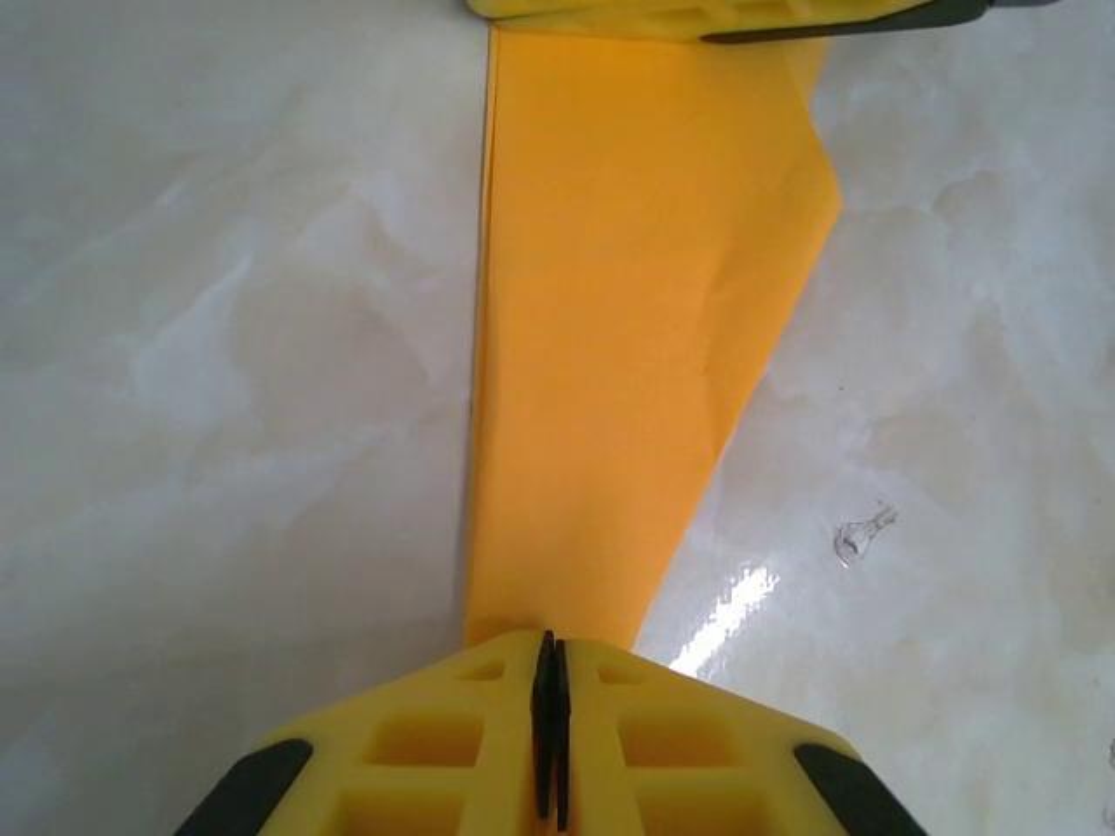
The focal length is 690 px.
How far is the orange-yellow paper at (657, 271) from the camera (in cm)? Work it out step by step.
Real span ≈ 9.2 cm
Edge pixels: (641, 623), (668, 44)
Span in pixels = √((668 - 641)² + (623 - 44)²) = 580 px
Depth = focal length · real span / span in pixels = 690 · 9.2 / 580 = 10.9 cm
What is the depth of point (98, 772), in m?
0.079
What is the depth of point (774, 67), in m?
0.118
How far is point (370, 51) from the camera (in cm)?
9.8
